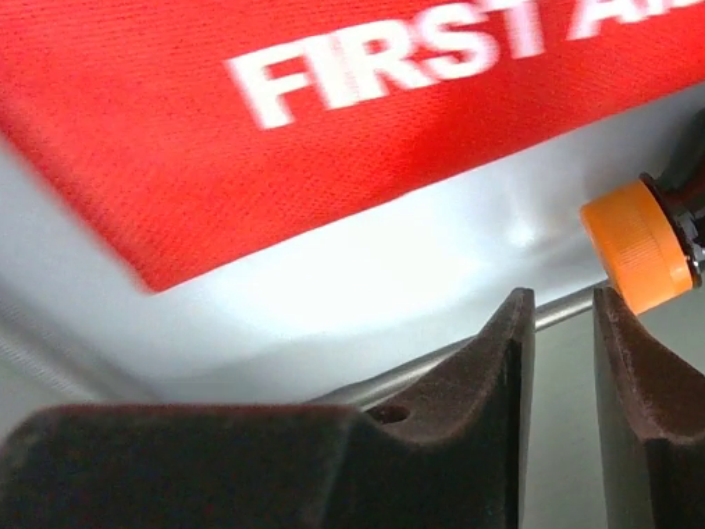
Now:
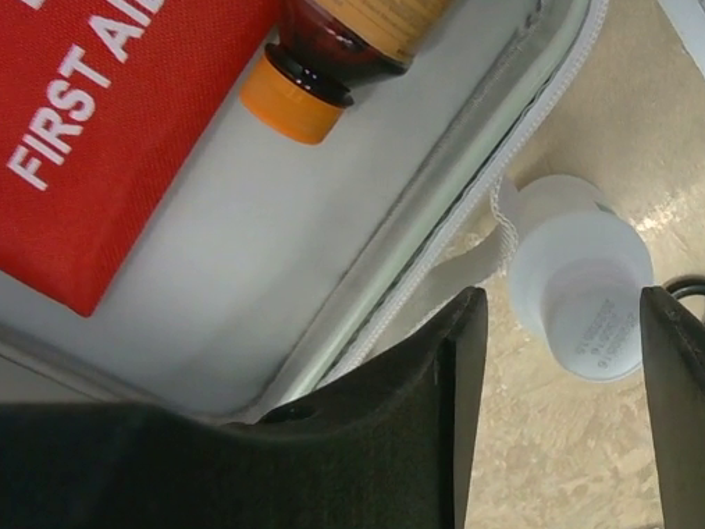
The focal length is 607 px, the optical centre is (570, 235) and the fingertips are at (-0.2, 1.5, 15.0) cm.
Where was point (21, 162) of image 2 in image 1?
[271, 66]
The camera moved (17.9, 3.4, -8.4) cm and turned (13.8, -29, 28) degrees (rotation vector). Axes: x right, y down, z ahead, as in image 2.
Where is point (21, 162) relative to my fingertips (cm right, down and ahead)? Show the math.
In image 1: (271, 66)
Lens distortion: small
Corrected for the turn = (271, 66) rotated by (-13.8, 29, -28) degrees = (588, 293)
Disparity in x = 588 − 21 = 567 px
Pixels from centre = 588 − 570 = 18 px
Depth = (focal length × move right − pixels from centre × move ahead) / disparity = (607 × 17.9 − 18 × (-8.4)) / 567 = (10865.3 − (-151.2)) / 567 = 11016.5 / 567 = 19.4 cm
Right of the camera ≈ -17.8 cm
Down from the camera ≈ -2.4 cm
From the fingertips = (right, down, depth) − fingertips = (-17.8, -2.4, 19.4) − (-0.2, 1.5, 15.0) = (-17.6, -3.9, 4.4) cm
Would closing now pinch that exact spot? no
